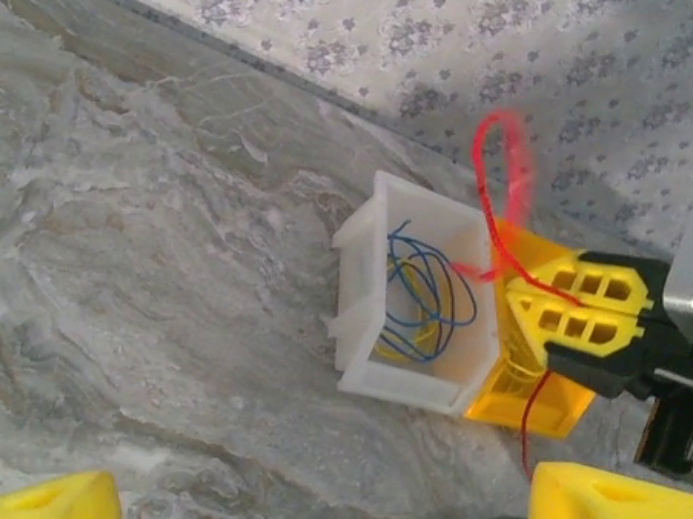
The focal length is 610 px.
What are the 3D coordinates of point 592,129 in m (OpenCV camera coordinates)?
(0.275, -0.146, 0.694)

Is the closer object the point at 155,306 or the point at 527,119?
the point at 155,306

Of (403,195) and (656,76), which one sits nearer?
(403,195)

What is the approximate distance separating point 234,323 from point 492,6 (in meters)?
0.373

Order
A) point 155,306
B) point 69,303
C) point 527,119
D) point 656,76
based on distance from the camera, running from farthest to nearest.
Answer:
point 527,119 → point 656,76 → point 155,306 → point 69,303

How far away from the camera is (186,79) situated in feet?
1.822

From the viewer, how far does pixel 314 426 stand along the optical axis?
47.1 centimetres

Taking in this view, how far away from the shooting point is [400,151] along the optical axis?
0.672 m

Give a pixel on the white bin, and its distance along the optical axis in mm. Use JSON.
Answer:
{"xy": [358, 349], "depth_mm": 456}

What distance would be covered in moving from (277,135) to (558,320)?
377 millimetres

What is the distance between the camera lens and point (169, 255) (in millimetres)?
469

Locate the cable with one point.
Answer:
[483, 171]

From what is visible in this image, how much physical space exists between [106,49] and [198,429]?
33.9 centimetres

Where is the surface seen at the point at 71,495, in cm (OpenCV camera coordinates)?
(-3.7, 3.1, 7.7)

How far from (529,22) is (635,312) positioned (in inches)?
16.21

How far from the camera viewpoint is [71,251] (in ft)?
1.405

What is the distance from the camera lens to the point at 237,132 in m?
0.559

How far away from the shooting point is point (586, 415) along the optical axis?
643 millimetres

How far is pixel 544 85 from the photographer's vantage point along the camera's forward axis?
0.643 m
